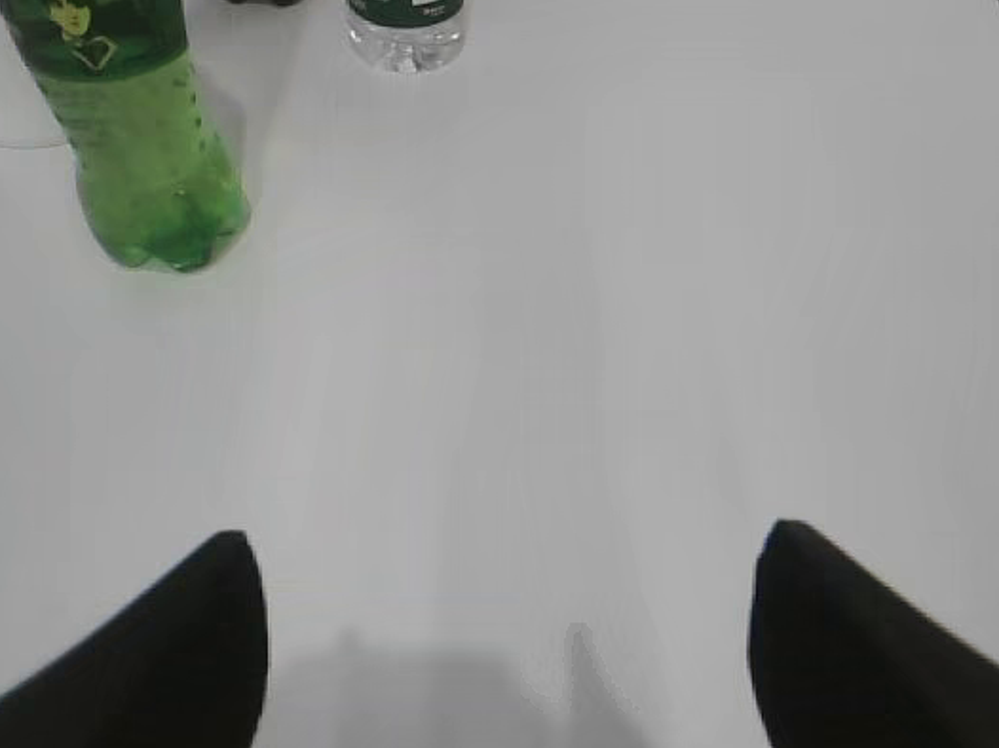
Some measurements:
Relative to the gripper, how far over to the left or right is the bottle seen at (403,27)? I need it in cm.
Left 4.2 centimetres
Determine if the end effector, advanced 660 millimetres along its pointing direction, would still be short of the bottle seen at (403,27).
No
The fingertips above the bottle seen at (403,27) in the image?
No
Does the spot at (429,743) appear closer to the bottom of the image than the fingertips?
Yes
